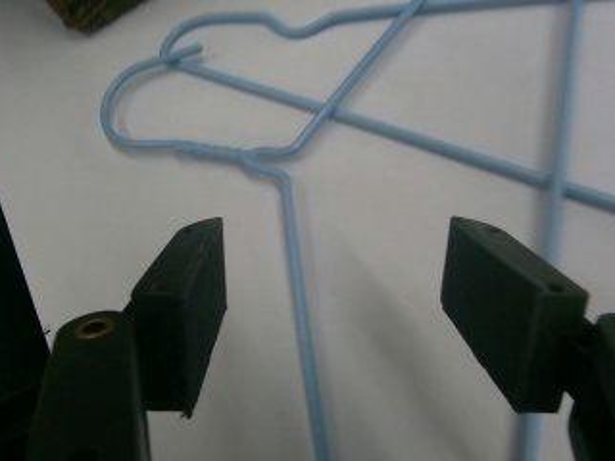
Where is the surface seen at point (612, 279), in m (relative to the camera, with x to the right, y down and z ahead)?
(0.104, 0.017, 0.144)

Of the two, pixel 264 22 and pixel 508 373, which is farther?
pixel 264 22

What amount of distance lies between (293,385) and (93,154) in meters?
0.14

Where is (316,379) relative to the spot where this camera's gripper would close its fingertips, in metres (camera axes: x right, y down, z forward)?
(-0.003, 0.046, 0.035)

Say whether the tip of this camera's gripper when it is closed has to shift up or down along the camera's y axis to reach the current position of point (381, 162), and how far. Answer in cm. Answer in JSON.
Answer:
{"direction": "up", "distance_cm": 3.4}

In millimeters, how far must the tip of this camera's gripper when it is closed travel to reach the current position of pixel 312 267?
50

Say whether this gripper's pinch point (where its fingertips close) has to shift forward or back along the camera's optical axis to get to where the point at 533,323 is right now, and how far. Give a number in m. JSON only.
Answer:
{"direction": "back", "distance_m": 0.040}

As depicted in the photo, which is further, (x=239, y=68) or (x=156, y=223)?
(x=239, y=68)

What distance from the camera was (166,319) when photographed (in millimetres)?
69

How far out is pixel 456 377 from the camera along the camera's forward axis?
141mm

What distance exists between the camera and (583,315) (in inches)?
2.80

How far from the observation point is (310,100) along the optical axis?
0.611 ft

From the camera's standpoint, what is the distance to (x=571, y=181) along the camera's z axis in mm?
157

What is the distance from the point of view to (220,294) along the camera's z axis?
0.316ft

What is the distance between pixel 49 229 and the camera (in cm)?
18.7

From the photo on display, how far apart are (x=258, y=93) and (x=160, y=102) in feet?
0.16

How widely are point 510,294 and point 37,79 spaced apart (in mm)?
247

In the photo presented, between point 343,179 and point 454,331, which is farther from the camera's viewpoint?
point 343,179

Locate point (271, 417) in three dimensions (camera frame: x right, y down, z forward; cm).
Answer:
(-1.2, 6.6, 14.6)

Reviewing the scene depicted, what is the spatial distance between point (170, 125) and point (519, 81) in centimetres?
15.5

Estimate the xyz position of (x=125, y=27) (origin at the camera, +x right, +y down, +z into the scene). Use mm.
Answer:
(-98, -109, 221)

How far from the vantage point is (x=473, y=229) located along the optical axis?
3.75 inches

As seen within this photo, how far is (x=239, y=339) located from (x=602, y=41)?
19.1cm

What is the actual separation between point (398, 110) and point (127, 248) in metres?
0.13

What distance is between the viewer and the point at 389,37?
0.19 m

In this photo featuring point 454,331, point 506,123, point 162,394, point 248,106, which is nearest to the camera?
point 162,394

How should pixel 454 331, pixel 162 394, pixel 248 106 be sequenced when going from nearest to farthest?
pixel 162 394 < pixel 454 331 < pixel 248 106
